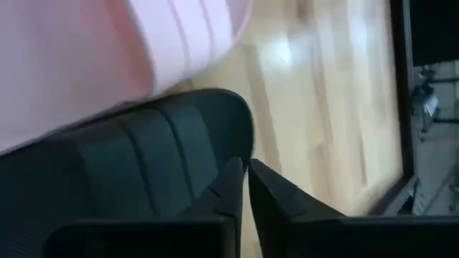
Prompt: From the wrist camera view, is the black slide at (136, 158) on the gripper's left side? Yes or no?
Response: yes

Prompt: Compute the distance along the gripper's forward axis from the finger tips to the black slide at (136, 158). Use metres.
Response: about 0.023 metres

